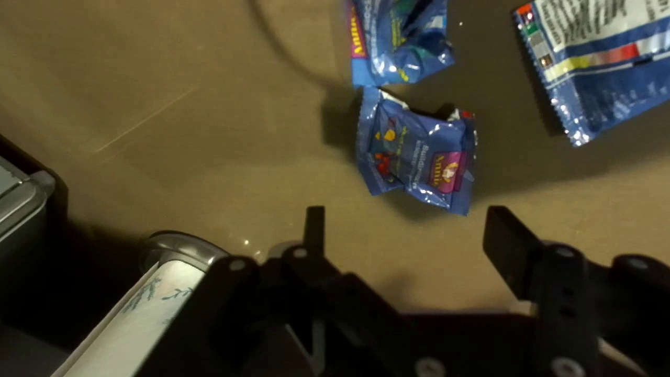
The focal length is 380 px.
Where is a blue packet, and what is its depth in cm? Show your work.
Position in the image: (415, 148)
Opposite edges: (357, 137), (472, 163)
Span in the image = √((472 − 357)² + (163 − 137)²) = 118 px
Actual span ≈ 6.6 cm
Distance = focal length × actual span / span in the image = 380 × 6.6 / 118 = 21.3 cm
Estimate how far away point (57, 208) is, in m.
0.503
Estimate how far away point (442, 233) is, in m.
0.272
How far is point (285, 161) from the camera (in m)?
0.285
